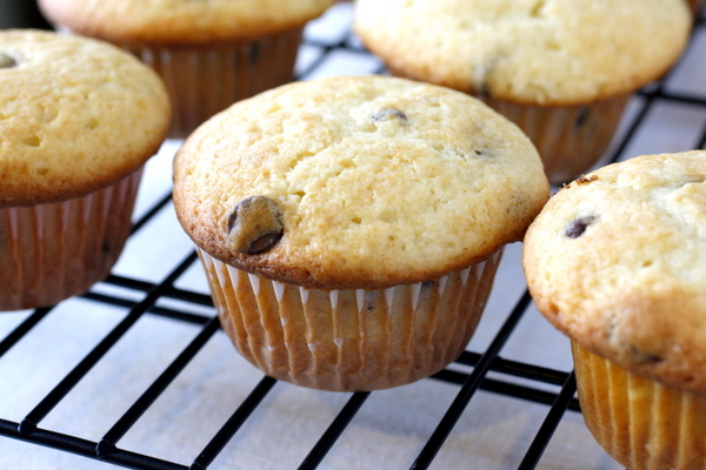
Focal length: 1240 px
Set the gripper width for the chocolate chip at pixel column 255, row 225: how wide is it, in meters?
0.011 metres.
Let's figure out how wide the muffin at pixel column 354, row 223 is.
[A] 0.046 metres
[B] 0.073 metres
[B]
